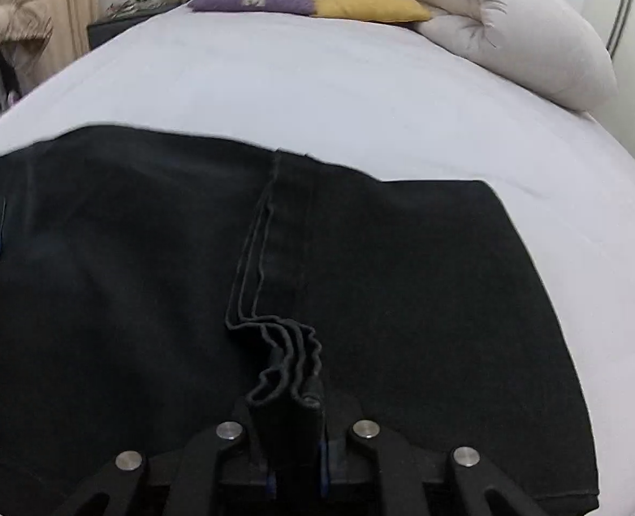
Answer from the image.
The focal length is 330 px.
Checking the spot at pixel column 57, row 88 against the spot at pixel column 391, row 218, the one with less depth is the spot at pixel column 391, row 218.
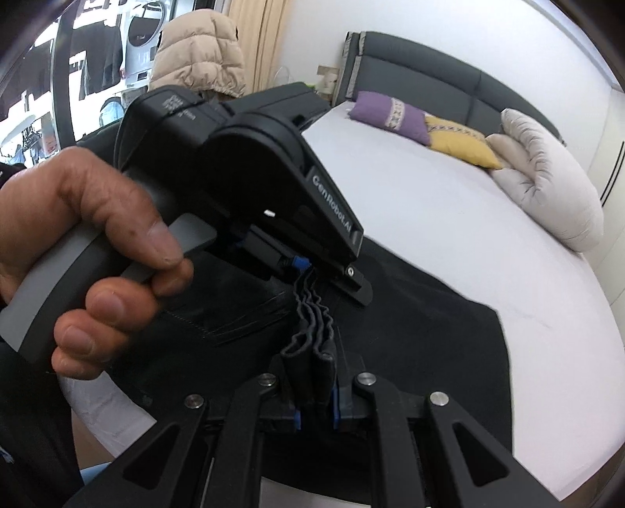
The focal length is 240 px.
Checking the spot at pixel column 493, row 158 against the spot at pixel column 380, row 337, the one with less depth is the spot at pixel column 380, row 337.
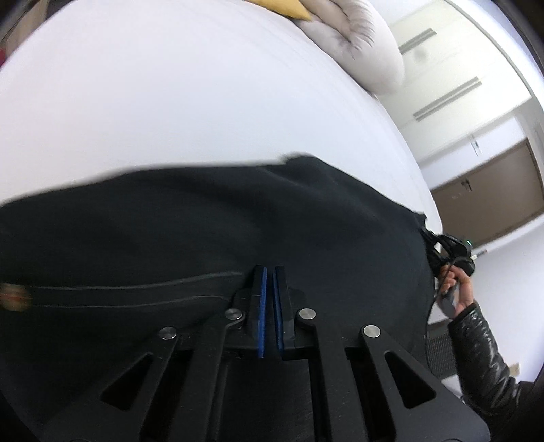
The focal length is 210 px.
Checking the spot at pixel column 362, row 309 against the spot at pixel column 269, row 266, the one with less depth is the spot at pixel column 269, row 266.
